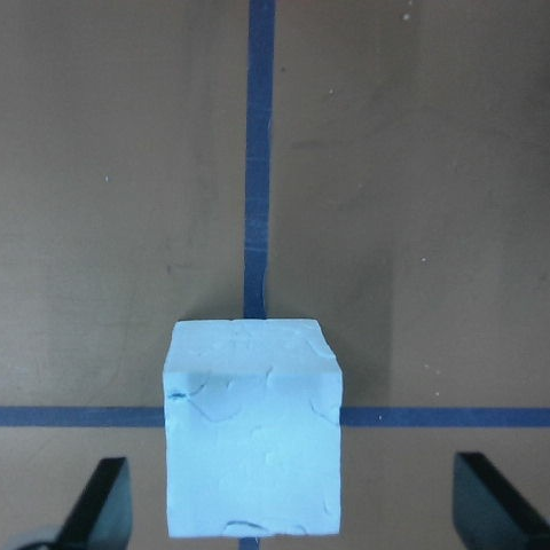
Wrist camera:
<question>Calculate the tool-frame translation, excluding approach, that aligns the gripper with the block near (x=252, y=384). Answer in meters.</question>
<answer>It's 0.011m left and 0.021m up in the gripper's frame.</answer>
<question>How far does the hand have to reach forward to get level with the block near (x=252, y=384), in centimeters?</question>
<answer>That'd be 1.5cm.</answer>
